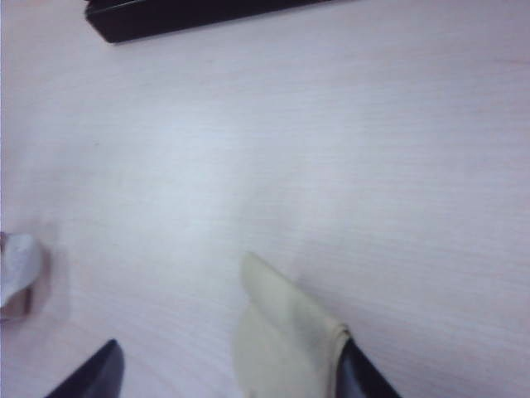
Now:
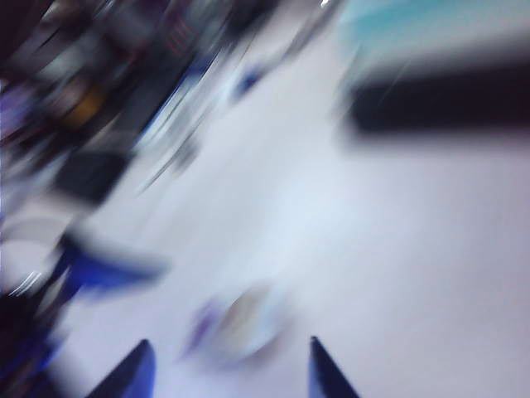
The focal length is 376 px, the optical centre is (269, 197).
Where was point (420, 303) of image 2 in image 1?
[183, 216]
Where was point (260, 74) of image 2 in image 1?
out of view
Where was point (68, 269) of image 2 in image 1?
out of view
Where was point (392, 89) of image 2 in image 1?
out of view
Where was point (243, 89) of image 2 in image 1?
out of view
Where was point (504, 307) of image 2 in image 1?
[261, 199]
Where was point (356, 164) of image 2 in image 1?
[117, 66]
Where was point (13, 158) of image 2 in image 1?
out of view
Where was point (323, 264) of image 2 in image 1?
[84, 194]
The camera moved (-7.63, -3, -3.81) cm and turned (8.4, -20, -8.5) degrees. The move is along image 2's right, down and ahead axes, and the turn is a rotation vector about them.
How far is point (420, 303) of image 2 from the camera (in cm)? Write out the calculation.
In image 1: (183, 216)
Lens distortion: small
Corrected for the turn = (183, 216) rotated by (-8.4, 20, 8.5) degrees = (309, 268)
Parallax in x = 309 - 420 = -111 px
Pixels from centre = 309 - 269 = 40 px
Depth = (focal length · move right - pixels from centre · move ahead) / parallax = (376 · (-7.63) - 40 · (-3.81)) / (-111) = (-2868.88 - (-152.4)) / (-111) = -2716.48 / (-111) = 24.5 cm
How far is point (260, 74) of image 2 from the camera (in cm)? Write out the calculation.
In image 1: out of view, so can't triangulate
Estimated depth ≈ 57.8 cm
